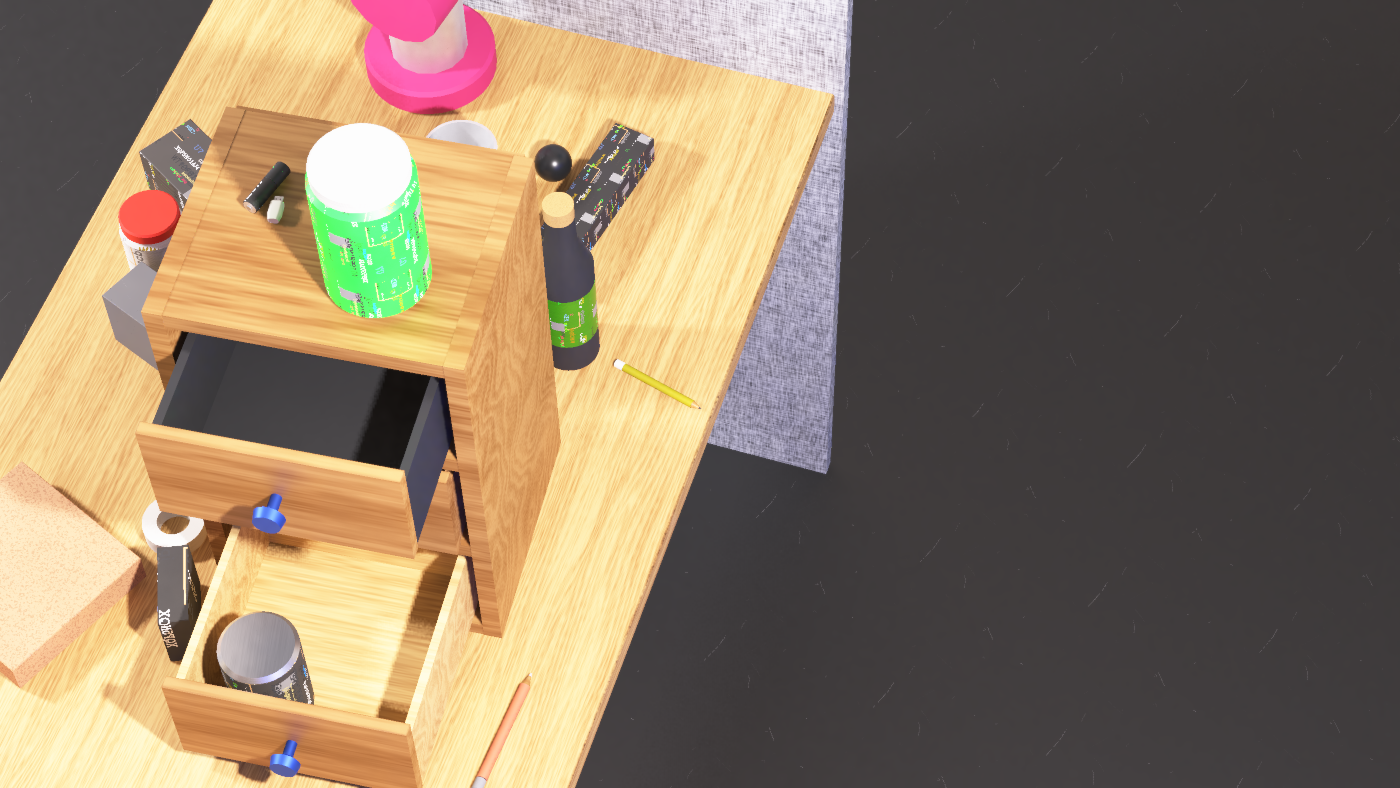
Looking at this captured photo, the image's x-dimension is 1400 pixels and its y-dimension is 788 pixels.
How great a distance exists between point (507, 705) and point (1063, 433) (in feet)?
4.15

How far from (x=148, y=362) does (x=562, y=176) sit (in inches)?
18.37

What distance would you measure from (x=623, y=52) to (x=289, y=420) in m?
0.79

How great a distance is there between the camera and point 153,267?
2.84 metres

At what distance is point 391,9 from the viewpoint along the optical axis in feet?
9.51

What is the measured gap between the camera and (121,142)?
13.007 ft

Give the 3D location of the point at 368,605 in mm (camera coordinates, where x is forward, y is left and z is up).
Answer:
(2651, 311, -199)

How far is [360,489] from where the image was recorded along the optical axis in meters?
2.27

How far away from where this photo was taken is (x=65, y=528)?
105.77 inches

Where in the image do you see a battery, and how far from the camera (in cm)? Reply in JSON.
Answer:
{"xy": [266, 187], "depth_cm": 238.0}

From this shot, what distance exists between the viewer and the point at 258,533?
2649 millimetres

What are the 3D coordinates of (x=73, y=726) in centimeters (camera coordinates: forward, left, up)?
(260.6, 57.8, -30.7)

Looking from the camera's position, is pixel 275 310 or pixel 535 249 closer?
pixel 275 310

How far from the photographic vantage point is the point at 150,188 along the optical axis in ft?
9.65

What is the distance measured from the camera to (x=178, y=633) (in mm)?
2602

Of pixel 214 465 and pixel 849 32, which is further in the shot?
pixel 849 32

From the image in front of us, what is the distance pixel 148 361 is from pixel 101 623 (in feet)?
0.98

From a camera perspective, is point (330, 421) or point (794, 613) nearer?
point (330, 421)
